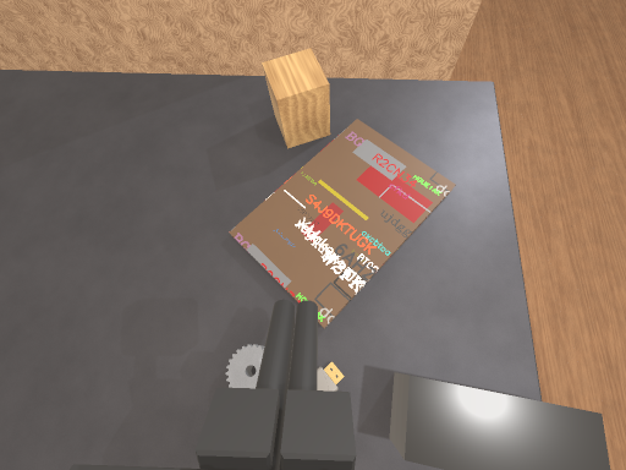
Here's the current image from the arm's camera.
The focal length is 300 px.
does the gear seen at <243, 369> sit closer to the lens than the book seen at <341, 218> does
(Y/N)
Y

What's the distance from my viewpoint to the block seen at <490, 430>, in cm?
17.2 centimetres

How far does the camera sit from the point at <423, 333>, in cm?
24.3 centimetres

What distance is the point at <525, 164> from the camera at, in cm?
128.8 centimetres

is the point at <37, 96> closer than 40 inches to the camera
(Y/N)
Y

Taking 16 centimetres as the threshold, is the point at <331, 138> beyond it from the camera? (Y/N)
Y

